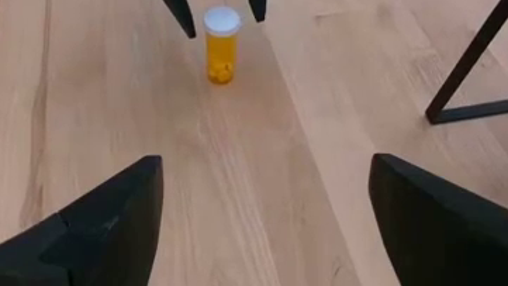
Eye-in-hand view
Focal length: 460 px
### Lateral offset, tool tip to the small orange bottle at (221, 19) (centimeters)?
1.1 cm to the left

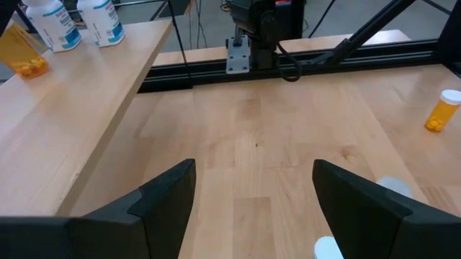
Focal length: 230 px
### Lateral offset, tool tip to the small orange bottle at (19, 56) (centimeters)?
27.8 cm to the left

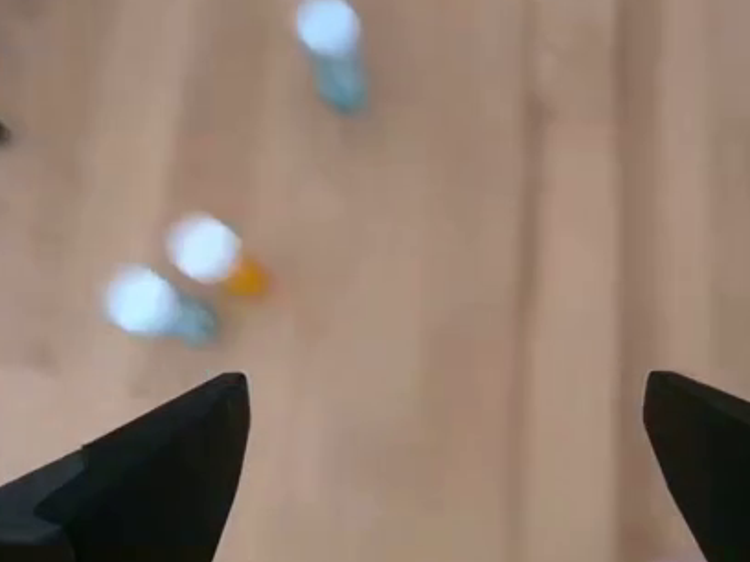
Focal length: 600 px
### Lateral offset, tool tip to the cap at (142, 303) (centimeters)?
11.2 cm to the left

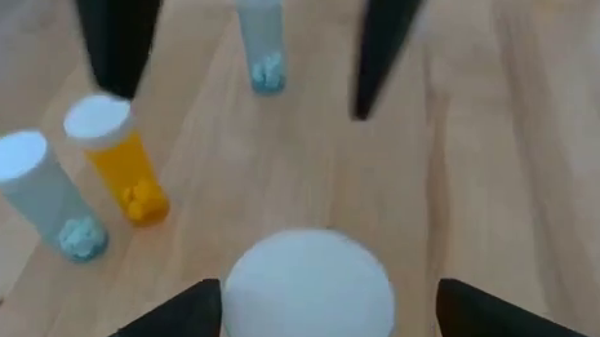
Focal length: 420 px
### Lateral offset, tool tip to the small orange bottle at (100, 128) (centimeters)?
8.2 cm to the left

